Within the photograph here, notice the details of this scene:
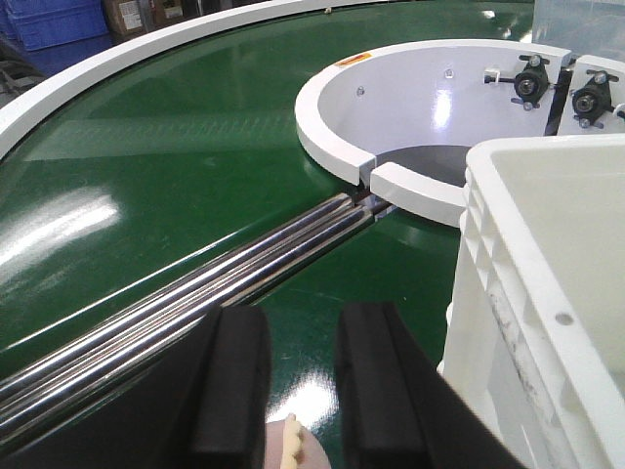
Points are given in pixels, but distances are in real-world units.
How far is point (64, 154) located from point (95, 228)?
24.0 centimetres

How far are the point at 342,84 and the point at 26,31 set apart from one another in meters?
2.196

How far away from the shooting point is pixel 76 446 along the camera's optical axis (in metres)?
0.068

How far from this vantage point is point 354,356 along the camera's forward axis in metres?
0.094

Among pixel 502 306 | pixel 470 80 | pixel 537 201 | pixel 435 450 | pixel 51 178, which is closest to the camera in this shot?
pixel 435 450

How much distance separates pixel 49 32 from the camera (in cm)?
249.9

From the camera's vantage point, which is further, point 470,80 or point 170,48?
point 170,48

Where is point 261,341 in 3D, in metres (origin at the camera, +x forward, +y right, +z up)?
(0.101, -0.008, -0.027)

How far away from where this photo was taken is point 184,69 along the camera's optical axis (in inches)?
43.92

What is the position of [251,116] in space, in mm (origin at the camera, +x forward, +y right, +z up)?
(882, -85, 177)

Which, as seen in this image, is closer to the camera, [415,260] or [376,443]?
[376,443]

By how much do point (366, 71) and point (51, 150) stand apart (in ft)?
1.987

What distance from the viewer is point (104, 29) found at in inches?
104.22

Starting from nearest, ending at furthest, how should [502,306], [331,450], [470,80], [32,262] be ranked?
[502,306] → [331,450] → [32,262] → [470,80]

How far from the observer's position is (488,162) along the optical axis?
28.5 centimetres

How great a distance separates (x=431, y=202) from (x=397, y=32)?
0.780 m

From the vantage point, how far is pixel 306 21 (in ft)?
4.419

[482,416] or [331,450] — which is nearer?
[482,416]

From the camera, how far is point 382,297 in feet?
1.652

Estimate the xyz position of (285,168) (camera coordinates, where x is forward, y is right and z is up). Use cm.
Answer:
(72.7, -1.9, 6.8)

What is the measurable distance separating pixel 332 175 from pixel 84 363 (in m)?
0.400

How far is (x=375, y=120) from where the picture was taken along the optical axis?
1014 mm

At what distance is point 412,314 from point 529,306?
28.4 centimetres
